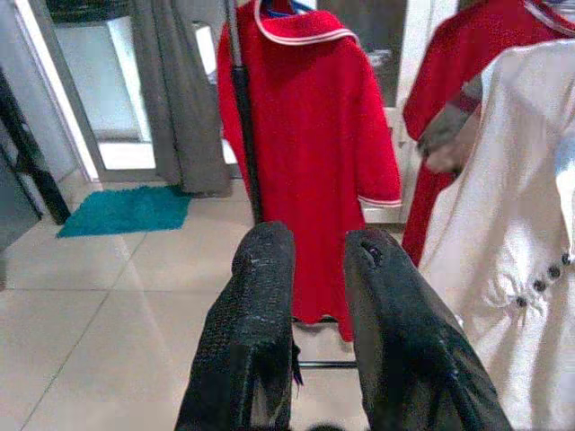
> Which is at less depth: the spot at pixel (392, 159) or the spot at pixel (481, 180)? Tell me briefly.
Looks like the spot at pixel (481, 180).
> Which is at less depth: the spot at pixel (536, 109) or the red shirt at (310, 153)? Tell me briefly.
Looks like the spot at pixel (536, 109).
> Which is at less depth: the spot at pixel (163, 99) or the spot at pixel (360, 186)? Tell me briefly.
Looks like the spot at pixel (360, 186).
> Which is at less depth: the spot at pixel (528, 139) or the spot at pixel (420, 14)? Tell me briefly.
Looks like the spot at pixel (528, 139).
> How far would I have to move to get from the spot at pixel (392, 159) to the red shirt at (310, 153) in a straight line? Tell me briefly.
They're about 13.0 centimetres apart.
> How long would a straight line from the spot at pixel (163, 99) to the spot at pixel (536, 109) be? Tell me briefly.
Approximately 126.1 centimetres.
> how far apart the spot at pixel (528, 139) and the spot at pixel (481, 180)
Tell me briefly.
That's roughly 5.4 centimetres.
